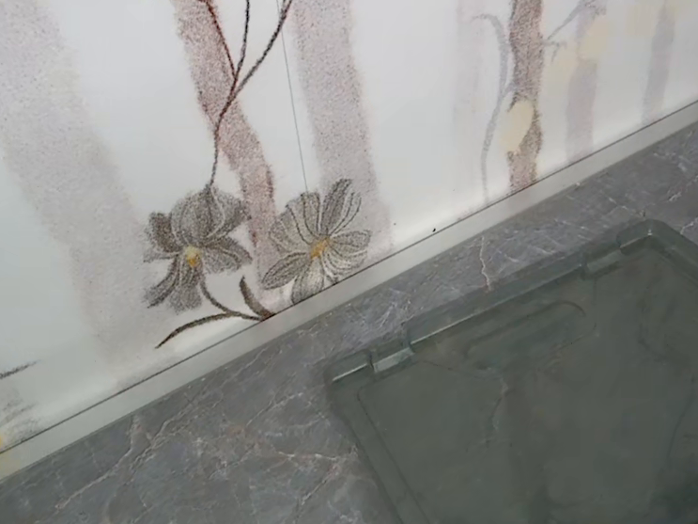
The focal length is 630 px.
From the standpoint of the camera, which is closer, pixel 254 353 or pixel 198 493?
pixel 198 493

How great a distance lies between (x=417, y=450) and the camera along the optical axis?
43.2 cm

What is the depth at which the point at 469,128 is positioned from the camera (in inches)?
21.38

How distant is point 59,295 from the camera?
1.382 feet

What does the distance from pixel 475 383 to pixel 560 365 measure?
0.061 m

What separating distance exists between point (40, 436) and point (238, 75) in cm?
29.1

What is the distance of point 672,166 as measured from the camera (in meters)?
0.599

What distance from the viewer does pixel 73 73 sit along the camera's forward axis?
33.9 centimetres

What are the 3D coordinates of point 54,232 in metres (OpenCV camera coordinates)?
(-0.193, -0.018, 0.391)

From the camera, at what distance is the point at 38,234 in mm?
386

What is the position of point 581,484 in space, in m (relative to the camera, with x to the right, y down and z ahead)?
(0.137, 0.123, 0.411)

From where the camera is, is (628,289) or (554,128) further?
(554,128)

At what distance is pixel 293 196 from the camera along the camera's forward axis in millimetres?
482

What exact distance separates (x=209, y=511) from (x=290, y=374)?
10.6cm

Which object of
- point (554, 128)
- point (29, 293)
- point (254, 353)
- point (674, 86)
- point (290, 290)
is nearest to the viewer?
point (29, 293)

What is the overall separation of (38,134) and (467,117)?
33.9 cm

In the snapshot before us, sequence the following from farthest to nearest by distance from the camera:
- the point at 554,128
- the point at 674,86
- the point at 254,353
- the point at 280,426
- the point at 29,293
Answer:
the point at 674,86 → the point at 554,128 → the point at 254,353 → the point at 280,426 → the point at 29,293

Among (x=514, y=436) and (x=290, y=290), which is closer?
(x=514, y=436)

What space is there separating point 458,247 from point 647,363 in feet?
0.522

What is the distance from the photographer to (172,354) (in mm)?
501

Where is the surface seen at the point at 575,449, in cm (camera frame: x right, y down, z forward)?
(13.9, 10.8, 42.5)

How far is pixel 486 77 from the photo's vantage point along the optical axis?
1.701 ft

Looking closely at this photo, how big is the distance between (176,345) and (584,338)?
30.8cm
